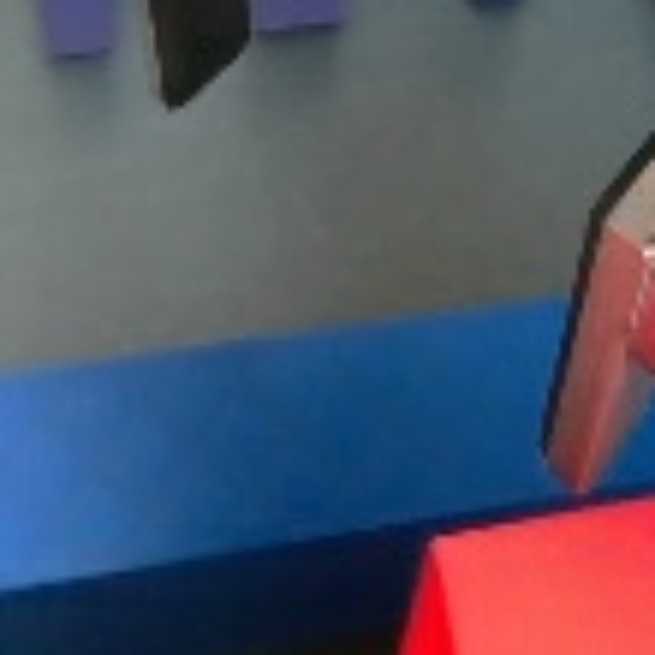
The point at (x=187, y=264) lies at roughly 25.2 centimetres from the camera.
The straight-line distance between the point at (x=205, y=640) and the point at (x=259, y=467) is 3.4 centimetres.
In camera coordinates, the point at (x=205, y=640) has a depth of 19.5 centimetres.
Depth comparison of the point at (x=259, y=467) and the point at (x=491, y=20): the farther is the point at (x=491, y=20).
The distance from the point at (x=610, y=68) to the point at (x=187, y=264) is 14.7 centimetres.
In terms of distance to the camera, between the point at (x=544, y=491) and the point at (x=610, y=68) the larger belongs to the point at (x=610, y=68).
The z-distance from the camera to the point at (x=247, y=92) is 28.5 centimetres.
